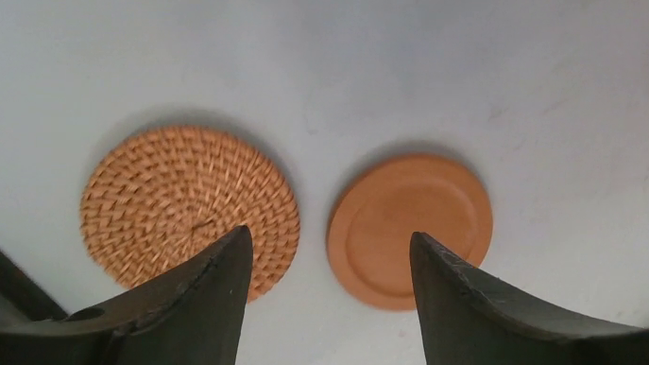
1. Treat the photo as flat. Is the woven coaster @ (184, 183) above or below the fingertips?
above
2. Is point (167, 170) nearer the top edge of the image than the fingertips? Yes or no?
yes
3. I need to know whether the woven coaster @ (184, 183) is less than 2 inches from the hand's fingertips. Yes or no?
no
